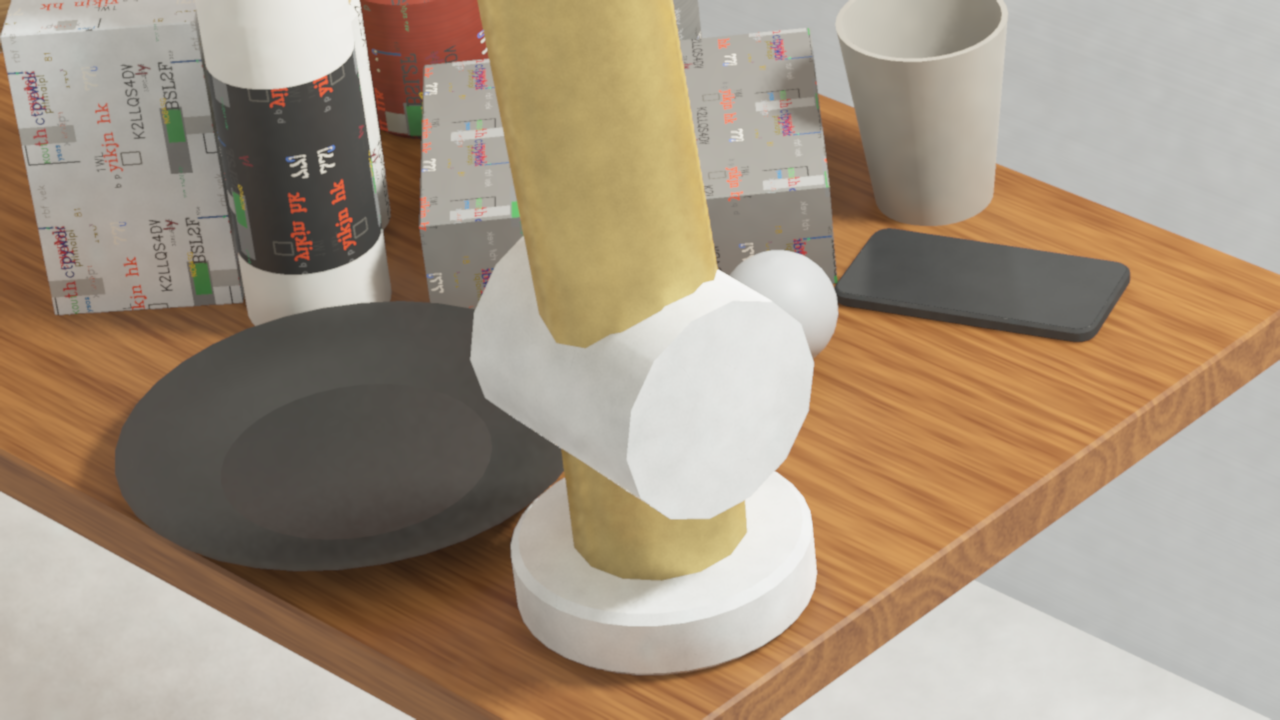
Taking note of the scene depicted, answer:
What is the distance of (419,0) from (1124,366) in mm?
459

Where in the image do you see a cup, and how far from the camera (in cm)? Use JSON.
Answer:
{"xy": [926, 102], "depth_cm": 236.8}

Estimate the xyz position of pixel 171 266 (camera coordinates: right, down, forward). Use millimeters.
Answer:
(-245, -49, 2411)

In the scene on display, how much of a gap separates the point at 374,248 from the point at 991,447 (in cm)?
35.2

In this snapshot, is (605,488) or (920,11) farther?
(920,11)

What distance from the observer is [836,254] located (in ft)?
7.89

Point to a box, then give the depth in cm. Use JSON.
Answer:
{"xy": [122, 154], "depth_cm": 237.5}

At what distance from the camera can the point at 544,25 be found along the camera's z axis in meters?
1.95

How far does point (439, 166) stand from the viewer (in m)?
2.40

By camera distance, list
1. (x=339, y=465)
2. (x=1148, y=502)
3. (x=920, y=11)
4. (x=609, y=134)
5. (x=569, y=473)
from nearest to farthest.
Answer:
(x=609, y=134), (x=569, y=473), (x=339, y=465), (x=920, y=11), (x=1148, y=502)

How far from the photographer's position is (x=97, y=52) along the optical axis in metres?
2.34

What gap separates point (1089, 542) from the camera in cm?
308.9

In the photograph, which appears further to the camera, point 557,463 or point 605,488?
point 557,463

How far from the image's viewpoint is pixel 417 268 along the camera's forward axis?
7.990ft

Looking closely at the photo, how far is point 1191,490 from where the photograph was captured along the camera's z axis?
9.807 feet

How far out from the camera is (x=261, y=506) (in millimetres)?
2256

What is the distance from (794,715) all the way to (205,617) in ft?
1.46

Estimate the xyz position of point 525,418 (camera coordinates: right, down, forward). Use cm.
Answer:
(-5.2, 2.7, 210.6)

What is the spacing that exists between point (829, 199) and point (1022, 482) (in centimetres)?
21.5
